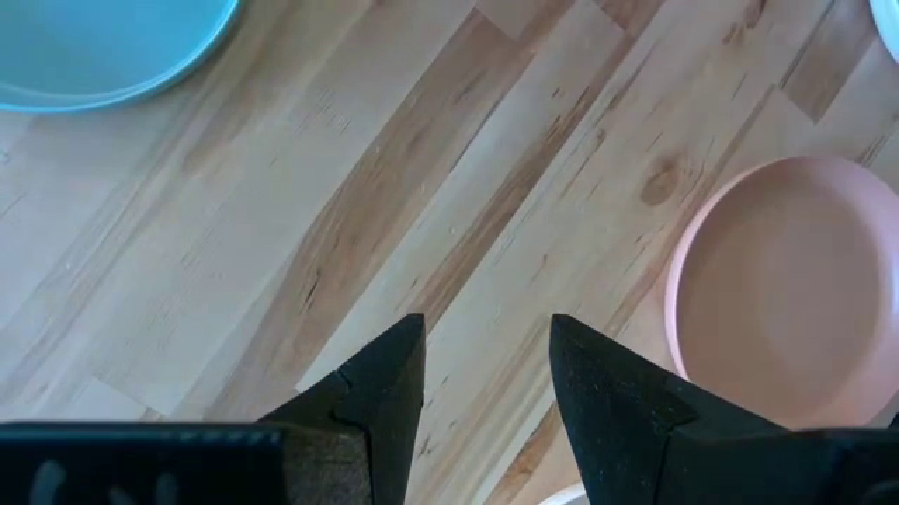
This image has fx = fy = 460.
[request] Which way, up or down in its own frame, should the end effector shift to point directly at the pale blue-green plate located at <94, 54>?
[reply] up
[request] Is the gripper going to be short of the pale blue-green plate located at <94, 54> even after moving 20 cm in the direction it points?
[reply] no
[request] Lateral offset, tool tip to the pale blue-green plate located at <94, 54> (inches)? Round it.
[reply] 7 in left
